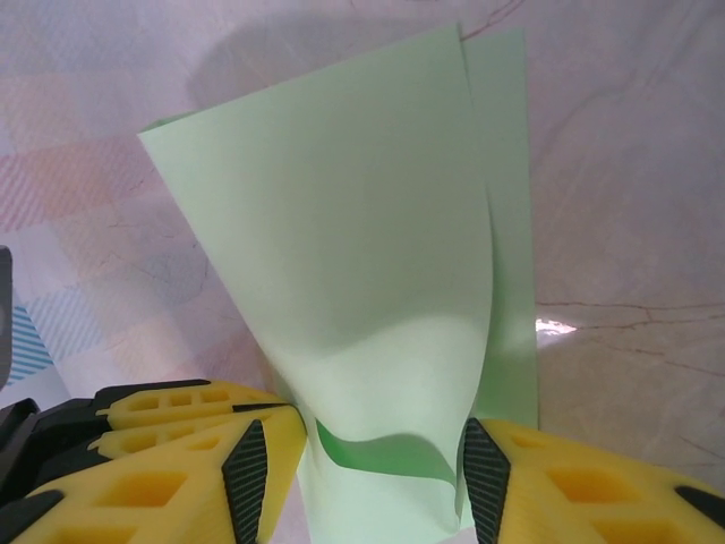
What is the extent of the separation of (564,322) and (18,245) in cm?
45.4

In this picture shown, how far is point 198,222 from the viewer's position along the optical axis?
0.15 metres

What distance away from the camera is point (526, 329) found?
0.284ft

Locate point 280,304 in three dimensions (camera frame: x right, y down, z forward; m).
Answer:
(-0.024, 0.010, 0.138)

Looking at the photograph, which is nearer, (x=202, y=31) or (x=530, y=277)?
(x=530, y=277)

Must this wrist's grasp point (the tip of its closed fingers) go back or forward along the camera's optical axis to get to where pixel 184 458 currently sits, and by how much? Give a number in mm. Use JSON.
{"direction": "back", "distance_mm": 21}

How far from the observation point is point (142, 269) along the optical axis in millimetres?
210

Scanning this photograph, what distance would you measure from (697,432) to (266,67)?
113 mm

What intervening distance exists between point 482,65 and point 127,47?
0.12 meters

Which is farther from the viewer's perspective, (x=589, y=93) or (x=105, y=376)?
(x=105, y=376)

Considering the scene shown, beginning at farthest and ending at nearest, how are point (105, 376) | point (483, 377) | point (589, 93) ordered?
point (105, 376), point (483, 377), point (589, 93)

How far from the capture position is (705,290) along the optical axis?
0.06m

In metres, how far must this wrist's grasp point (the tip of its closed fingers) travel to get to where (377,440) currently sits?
0.04

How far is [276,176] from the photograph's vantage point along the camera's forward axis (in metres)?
0.12

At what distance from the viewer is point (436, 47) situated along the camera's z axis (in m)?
0.08

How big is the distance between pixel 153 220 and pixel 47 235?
0.18 metres

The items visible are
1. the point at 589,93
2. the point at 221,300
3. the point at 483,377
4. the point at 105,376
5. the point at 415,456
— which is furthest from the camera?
the point at 105,376

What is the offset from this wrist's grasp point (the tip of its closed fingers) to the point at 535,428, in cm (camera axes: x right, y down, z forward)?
(3.6, -0.2, 0.1)

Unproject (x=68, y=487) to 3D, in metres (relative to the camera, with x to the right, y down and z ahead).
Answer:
(-0.042, 0.031, 0.063)

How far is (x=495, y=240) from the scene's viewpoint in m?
0.08

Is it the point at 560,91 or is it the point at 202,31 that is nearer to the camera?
the point at 560,91

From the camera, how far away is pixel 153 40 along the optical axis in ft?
0.43

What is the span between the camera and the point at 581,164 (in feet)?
0.23

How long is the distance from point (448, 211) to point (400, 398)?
0.182ft

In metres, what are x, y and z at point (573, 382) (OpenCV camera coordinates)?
(0.041, 0.021, 0.084)

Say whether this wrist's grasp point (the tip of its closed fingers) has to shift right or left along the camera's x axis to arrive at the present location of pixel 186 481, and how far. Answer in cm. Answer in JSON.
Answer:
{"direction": "left", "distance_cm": 2.7}

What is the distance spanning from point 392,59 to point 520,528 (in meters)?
0.08
